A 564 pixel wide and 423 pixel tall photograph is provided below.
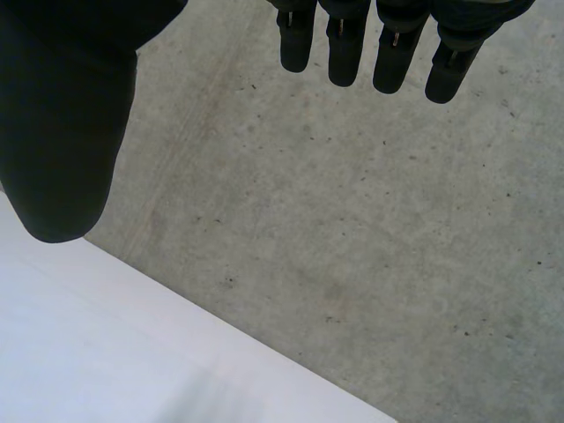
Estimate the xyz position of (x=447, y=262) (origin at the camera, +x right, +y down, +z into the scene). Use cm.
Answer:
(30.9, 9.8, 63.5)

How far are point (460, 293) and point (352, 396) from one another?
0.922 feet

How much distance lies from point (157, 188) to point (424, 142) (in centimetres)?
51.5

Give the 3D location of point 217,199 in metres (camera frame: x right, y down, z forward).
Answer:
(-0.120, -0.018, 0.676)

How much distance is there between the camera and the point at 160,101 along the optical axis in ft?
2.228

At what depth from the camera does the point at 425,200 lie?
2.081ft

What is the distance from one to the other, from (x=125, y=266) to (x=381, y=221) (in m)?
0.505

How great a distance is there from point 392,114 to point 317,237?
266 millimetres

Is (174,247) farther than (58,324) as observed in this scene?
Yes

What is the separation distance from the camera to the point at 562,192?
608mm

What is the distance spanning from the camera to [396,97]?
0.630 m

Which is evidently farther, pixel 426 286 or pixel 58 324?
pixel 426 286

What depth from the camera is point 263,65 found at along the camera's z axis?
65.5 cm

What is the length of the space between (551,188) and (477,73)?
0.795 feet

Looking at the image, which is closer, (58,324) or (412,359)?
(58,324)

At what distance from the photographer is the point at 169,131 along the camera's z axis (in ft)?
2.232

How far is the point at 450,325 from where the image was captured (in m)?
0.640

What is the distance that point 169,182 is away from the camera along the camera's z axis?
2.248 ft

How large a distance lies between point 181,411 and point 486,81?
705 millimetres

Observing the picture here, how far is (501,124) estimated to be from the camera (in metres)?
0.614

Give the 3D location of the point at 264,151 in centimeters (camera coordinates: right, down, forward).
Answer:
(-2.7, -10.9, 66.2)
